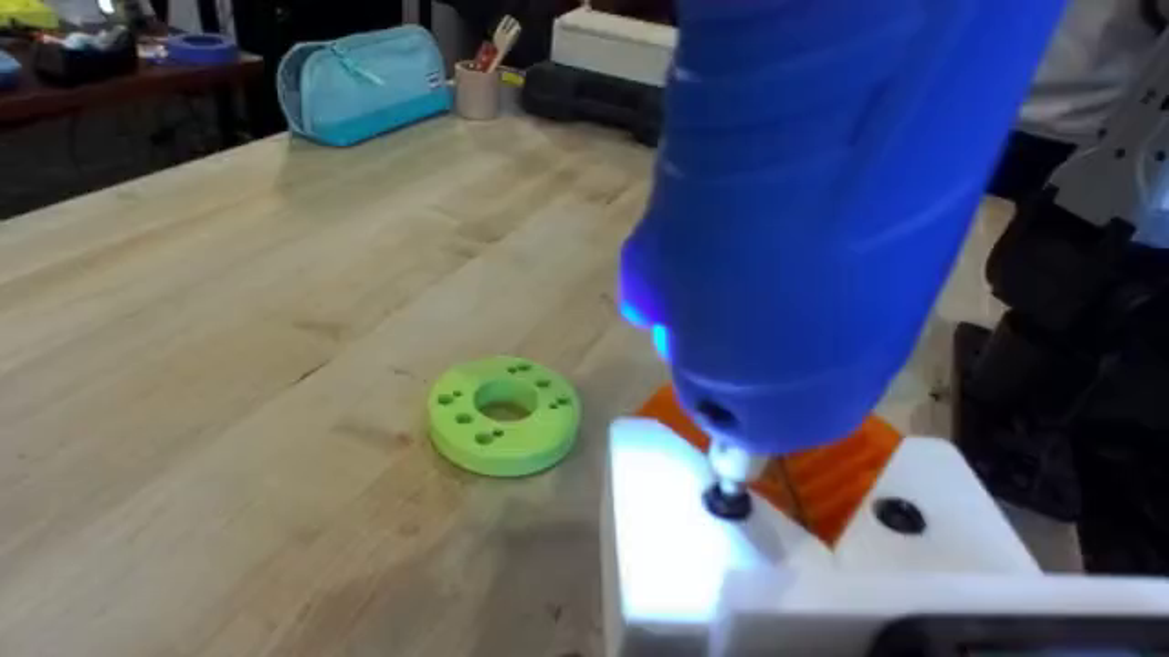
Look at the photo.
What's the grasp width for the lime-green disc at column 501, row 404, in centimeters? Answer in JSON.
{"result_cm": 8.8}
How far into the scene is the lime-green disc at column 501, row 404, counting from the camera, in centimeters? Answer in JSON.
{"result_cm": 41.8}
